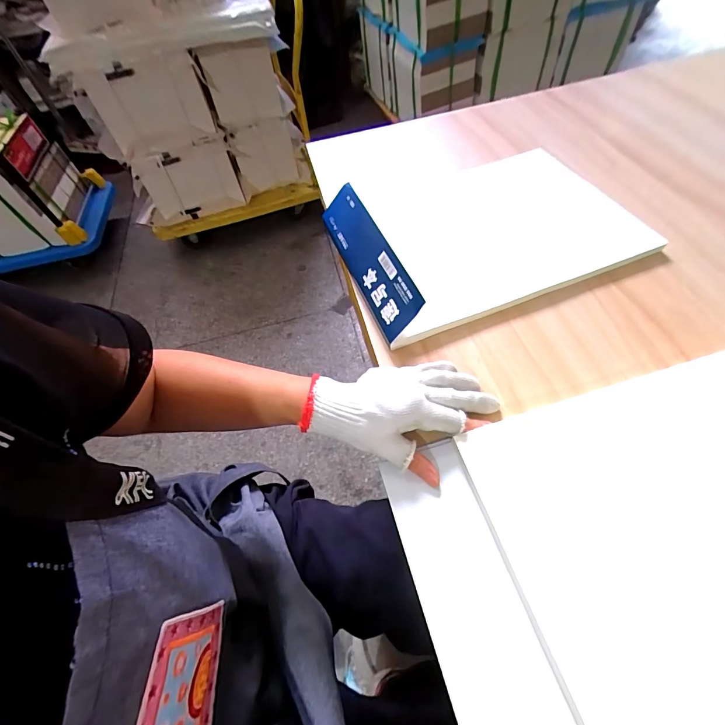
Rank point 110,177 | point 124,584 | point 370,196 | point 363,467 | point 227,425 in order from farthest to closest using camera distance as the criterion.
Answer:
point 110,177, point 363,467, point 370,196, point 227,425, point 124,584

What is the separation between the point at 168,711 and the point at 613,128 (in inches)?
42.00

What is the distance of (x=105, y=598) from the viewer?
0.175 metres

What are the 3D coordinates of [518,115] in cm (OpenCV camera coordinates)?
(31.1, -49.4, 73.8)

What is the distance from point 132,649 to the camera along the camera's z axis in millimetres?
187

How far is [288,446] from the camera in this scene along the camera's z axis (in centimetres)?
126.6

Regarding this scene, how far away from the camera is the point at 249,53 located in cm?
126.1

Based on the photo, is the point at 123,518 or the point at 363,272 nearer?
the point at 123,518

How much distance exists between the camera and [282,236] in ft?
6.037

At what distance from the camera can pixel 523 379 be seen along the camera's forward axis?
39.2cm

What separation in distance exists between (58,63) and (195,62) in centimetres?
43.1

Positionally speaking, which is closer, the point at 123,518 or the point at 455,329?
the point at 123,518

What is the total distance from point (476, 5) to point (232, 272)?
149.5 centimetres

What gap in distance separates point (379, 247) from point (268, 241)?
1.527m

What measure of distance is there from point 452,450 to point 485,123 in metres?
0.691

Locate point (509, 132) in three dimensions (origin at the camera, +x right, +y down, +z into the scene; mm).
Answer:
(302, -471, 754)

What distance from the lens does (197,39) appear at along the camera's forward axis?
1165 mm

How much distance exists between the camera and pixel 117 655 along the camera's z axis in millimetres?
177

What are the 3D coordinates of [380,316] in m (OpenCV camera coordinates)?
(0.021, -0.054, 0.434)

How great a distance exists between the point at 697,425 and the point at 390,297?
325 mm

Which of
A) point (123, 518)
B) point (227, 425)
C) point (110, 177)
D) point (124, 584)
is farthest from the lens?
point (110, 177)

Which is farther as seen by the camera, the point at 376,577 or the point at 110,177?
the point at 110,177

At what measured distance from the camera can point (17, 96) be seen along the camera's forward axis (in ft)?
6.035
